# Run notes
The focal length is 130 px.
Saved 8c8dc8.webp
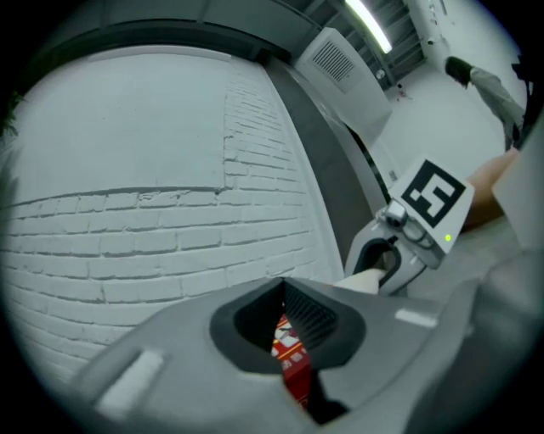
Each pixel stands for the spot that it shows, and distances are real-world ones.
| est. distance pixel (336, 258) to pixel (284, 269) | 0.28 m |
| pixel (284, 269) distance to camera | 0.43 m |
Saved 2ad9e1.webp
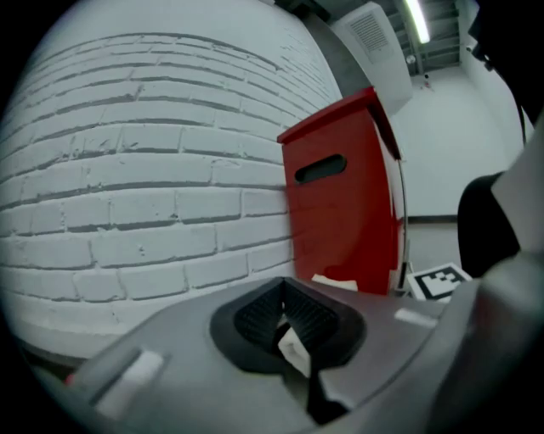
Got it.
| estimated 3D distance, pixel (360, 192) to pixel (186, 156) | 0.29 m |
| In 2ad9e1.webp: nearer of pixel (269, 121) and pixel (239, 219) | pixel (239, 219) |
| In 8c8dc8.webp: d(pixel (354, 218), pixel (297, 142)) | 0.55 m |
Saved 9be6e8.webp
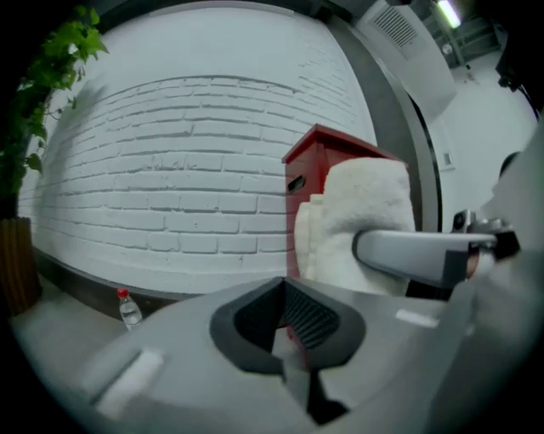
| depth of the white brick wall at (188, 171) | 0.35 m |
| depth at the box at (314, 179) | 0.22 m |
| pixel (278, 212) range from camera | 0.43 m |
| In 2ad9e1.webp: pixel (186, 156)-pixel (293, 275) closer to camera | pixel (186, 156) |
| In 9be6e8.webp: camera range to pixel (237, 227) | 0.39 m |
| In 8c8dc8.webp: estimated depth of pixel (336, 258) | 0.55 m |
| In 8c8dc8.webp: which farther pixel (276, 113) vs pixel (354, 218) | pixel (276, 113) |
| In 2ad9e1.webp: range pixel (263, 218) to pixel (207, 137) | 0.21 m |
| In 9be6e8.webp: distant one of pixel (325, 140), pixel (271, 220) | pixel (271, 220) |
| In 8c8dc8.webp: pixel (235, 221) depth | 0.40 m |
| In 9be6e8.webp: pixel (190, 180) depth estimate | 0.35 m |
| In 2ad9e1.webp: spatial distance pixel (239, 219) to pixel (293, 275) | 0.21 m |
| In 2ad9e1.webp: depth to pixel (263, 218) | 0.28 m |
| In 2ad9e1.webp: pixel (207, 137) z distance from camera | 0.21 m |
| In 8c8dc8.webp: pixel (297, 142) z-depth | 0.71 m |
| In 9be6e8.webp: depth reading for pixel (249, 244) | 0.40 m |
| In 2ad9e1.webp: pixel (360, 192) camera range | 0.15 m |
